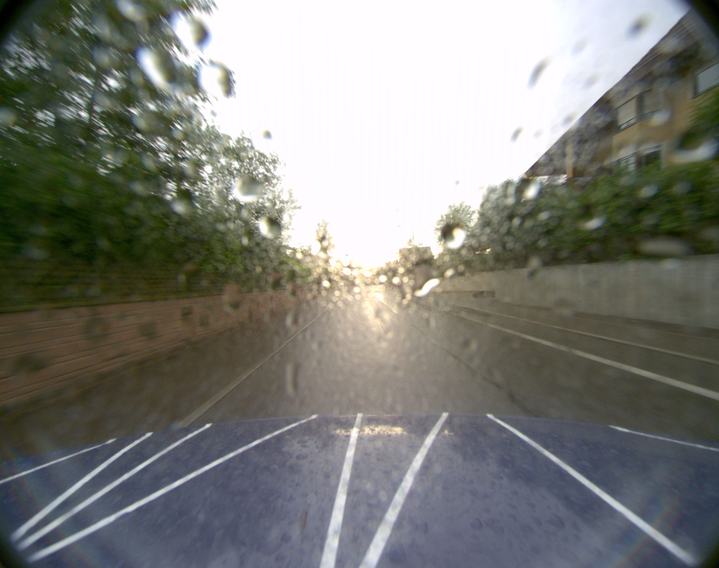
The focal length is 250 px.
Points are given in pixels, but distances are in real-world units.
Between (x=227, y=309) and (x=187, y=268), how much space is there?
181 centimetres

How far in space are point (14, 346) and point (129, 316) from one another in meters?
1.70

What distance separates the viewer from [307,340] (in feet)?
25.0

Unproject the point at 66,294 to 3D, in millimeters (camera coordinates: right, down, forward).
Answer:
(-5037, 140, 4327)

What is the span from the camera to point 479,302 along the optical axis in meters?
15.0

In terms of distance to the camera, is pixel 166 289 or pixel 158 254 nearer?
pixel 158 254

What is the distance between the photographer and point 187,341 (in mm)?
6632

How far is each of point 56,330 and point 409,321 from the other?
948 centimetres

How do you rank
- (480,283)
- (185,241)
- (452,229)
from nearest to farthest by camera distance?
(185,241) → (480,283) → (452,229)

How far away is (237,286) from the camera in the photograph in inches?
410

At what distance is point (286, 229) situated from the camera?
15.4m

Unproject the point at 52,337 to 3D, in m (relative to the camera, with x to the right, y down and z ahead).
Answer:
(-4.57, 0.76, 3.73)

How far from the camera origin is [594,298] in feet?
27.0

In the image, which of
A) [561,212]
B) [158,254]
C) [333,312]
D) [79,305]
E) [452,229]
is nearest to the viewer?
[79,305]

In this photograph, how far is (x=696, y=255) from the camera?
5.89 meters

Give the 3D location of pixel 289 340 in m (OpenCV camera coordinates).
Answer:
(-2.14, 1.62, 7.59)

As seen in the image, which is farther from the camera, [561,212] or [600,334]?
[561,212]

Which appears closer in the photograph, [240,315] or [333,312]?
[240,315]

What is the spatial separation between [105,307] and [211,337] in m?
2.84

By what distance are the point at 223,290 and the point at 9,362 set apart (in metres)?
5.99

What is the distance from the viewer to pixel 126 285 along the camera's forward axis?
544cm

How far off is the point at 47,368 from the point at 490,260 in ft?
91.5

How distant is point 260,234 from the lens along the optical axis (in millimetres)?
13175
